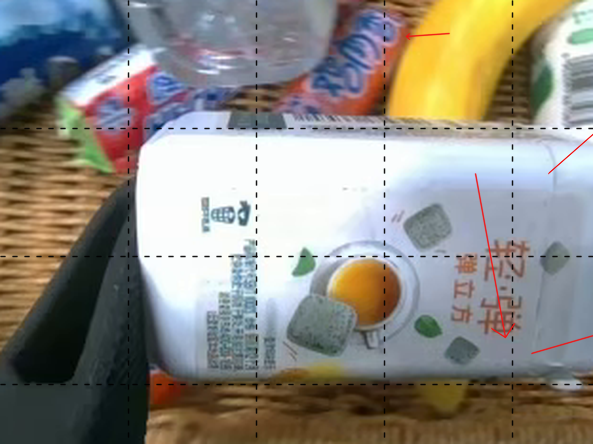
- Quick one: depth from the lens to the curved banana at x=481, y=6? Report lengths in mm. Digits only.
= 219
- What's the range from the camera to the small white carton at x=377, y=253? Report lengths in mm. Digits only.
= 93
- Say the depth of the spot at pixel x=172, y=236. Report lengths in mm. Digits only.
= 93
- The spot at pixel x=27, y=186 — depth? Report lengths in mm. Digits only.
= 218
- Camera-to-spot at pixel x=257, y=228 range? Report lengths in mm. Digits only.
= 92
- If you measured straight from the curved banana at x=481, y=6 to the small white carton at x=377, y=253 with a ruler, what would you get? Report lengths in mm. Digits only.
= 160
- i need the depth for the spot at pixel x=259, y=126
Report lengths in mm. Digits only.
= 102
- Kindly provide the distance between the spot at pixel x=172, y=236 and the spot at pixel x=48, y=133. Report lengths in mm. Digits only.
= 151
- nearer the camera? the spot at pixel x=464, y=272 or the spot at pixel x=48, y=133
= spot at pixel x=464, y=272
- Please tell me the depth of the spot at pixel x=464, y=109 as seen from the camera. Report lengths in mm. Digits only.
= 214
